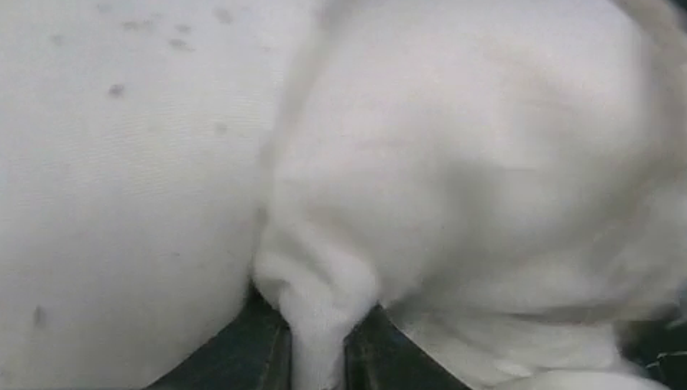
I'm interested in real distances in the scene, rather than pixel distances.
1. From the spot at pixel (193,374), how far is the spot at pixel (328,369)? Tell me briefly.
Approximately 3.3 cm.
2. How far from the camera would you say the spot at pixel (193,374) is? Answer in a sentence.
It's 8.5 cm away.
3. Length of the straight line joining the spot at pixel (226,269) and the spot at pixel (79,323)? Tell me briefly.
roughly 3.7 cm
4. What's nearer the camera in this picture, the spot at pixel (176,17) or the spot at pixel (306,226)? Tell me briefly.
The spot at pixel (306,226), by the look of it.
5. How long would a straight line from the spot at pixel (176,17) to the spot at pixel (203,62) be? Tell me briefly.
Roughly 1.8 cm.
